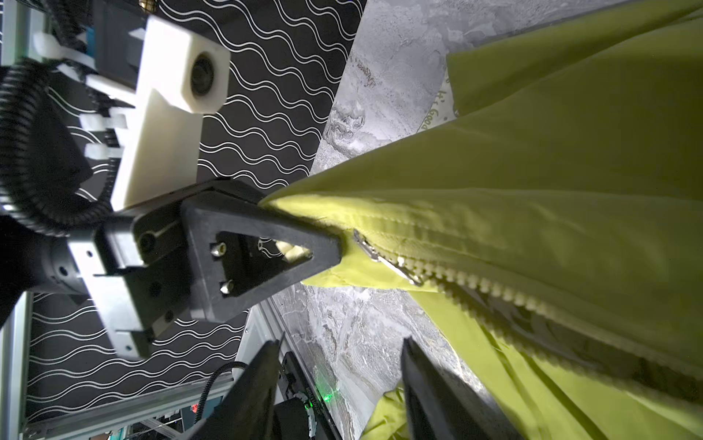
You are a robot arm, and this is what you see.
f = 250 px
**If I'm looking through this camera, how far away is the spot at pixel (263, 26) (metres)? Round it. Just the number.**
0.42

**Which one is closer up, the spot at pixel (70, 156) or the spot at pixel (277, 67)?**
spot at pixel (70, 156)

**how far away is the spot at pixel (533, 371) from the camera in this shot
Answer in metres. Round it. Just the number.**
0.19

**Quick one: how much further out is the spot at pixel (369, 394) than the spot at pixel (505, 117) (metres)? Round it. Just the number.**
0.14

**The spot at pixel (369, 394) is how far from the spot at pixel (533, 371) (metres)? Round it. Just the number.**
0.21

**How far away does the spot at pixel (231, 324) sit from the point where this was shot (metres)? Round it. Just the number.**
0.62

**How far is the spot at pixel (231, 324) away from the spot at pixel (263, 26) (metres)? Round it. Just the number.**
0.62

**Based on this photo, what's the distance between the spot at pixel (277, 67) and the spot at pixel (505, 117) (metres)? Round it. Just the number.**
0.41

